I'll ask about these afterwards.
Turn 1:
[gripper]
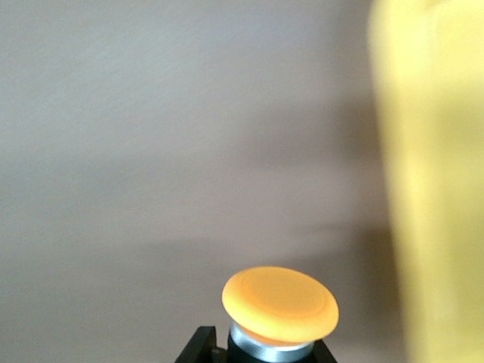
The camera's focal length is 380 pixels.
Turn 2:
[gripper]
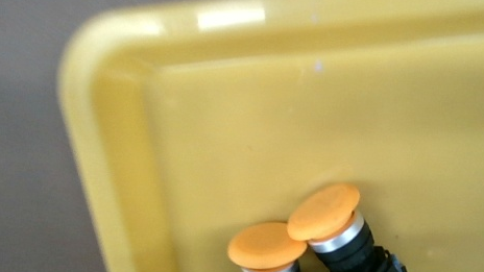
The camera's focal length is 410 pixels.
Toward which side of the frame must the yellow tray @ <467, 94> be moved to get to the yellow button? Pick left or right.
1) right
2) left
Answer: 2) left
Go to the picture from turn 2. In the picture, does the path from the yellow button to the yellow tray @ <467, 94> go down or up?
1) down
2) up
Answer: 2) up
